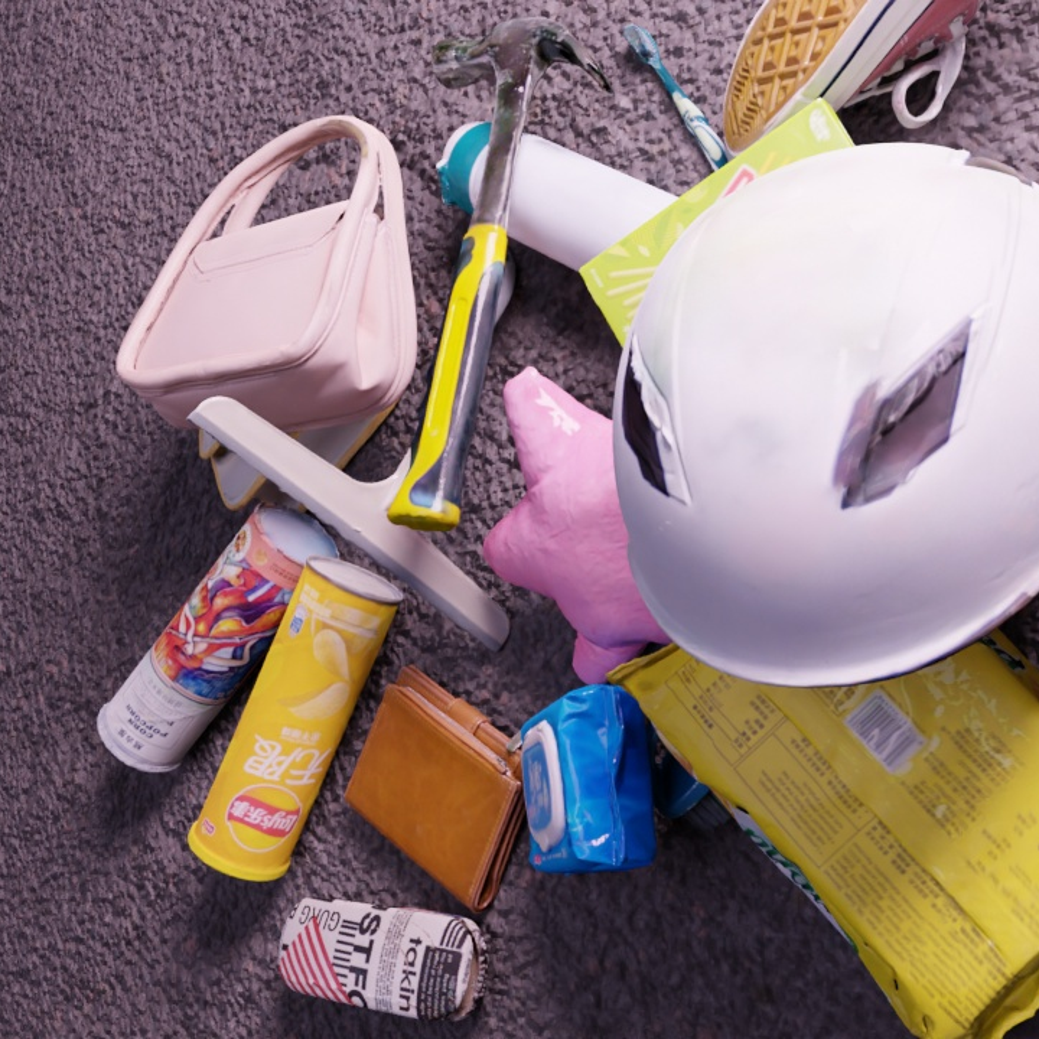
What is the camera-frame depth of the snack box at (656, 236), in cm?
69.5
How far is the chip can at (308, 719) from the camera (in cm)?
89.3
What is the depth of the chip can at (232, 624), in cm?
95.3
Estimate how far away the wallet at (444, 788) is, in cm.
83.2
